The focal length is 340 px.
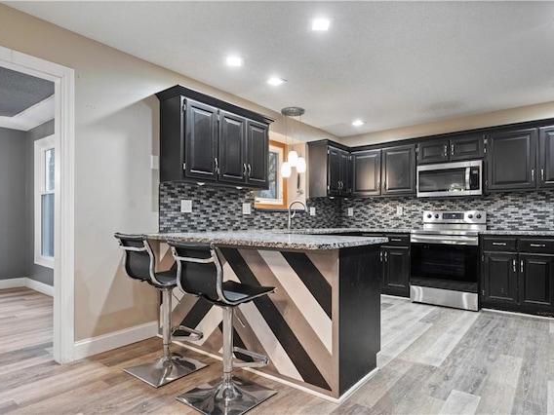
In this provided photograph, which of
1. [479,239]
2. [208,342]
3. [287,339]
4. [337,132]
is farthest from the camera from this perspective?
[337,132]

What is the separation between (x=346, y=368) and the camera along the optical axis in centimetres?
213

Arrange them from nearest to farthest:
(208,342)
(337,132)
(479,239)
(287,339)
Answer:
(287,339) < (208,342) < (479,239) < (337,132)

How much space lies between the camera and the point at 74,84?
277cm

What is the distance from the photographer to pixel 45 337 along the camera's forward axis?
322cm

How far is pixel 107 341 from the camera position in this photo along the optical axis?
9.51 feet

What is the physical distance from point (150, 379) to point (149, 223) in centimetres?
139

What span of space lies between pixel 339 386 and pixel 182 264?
1189 millimetres

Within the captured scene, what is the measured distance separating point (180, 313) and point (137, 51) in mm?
2340

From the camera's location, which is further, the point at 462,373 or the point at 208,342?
the point at 208,342

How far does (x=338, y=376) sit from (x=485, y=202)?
3692 mm

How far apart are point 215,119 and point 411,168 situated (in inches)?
120

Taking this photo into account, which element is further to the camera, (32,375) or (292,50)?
(292,50)

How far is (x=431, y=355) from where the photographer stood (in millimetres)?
2732

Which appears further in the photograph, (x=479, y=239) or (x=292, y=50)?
(x=479, y=239)

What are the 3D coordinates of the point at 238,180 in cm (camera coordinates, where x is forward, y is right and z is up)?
(365, -40, 28)

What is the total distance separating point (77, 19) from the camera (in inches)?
102

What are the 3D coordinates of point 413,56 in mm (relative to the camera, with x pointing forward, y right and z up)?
(3007, 1206, 1343)

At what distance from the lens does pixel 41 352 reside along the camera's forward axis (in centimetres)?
287

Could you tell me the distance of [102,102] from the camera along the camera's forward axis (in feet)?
9.66

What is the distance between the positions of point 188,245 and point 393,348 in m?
2.02

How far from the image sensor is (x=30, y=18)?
254 centimetres

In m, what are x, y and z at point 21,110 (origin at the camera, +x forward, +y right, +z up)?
(4.67, -3.37, 1.28)
